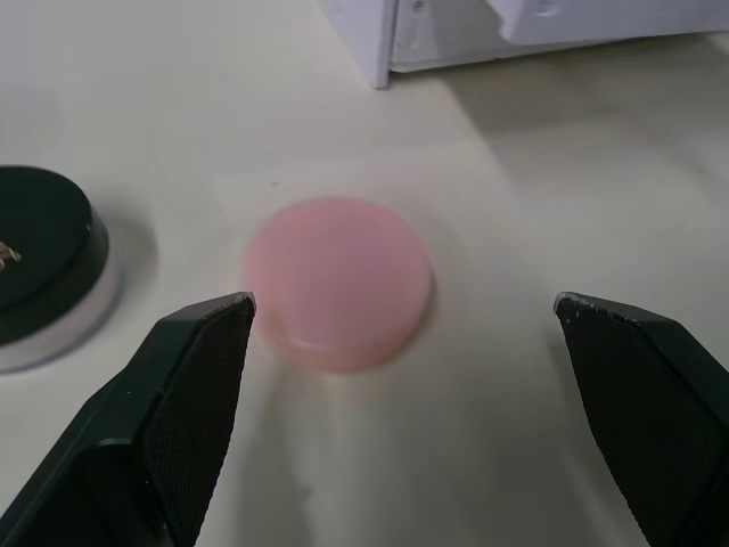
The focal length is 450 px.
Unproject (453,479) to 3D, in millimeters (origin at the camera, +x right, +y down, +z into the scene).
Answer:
(21, 50, 104)

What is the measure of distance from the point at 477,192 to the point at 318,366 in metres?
0.09

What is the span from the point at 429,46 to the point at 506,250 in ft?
0.33

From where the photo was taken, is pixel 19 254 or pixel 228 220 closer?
pixel 19 254

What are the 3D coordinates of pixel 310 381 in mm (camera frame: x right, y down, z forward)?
(-14, 30, 118)

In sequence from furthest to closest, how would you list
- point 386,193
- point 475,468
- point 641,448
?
point 386,193
point 475,468
point 641,448

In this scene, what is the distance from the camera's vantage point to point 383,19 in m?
0.17

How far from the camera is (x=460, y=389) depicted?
11.6cm

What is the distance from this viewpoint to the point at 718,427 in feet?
0.19

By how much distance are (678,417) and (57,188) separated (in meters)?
0.15

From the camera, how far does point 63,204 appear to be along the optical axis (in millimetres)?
120

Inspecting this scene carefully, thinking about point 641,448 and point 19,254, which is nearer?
point 641,448

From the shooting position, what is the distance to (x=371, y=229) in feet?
0.43

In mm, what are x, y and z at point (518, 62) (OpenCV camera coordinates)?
(75, -99, 215)

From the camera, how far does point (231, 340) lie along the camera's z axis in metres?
0.09

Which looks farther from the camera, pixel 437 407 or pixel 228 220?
pixel 228 220

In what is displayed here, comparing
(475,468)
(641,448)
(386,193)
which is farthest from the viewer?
(386,193)

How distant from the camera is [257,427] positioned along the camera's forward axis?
0.361 feet

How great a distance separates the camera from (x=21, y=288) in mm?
104

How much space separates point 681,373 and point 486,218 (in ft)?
0.32

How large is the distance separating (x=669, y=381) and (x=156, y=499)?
0.241 ft

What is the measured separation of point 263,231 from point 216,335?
57 mm

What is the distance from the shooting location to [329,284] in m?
0.12
